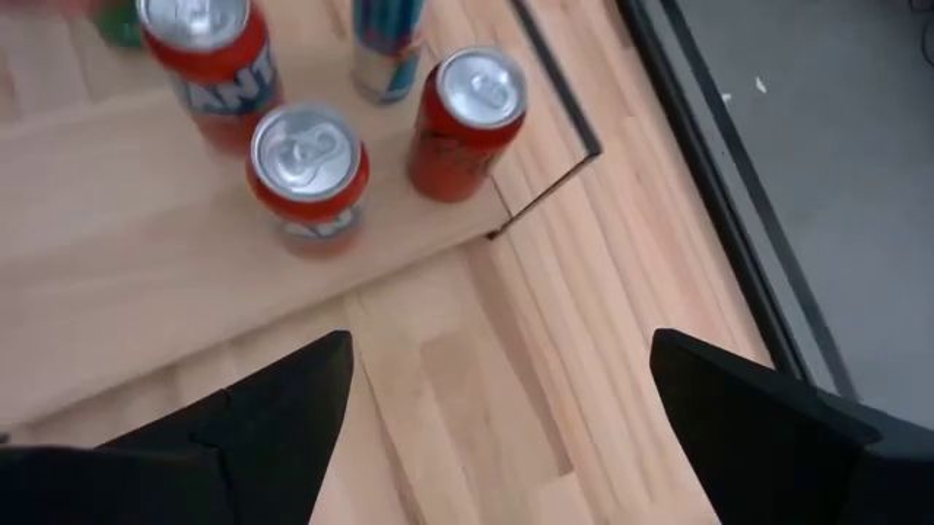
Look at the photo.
Query: In this image, should the gripper shift left or right to widen the gap between itself and the blue can at pixel (x=387, y=50)?
Result: Right.
Query: In the photo, is the silver-topped can at pixel (x=310, y=161) further right or further left than the red can at pixel (x=475, y=96)?
Result: Left.
Query: To be placed on the silver-topped can at pixel (x=310, y=161), does the blue can at pixel (x=387, y=50) have to go down or up in the frame?
Result: Down.
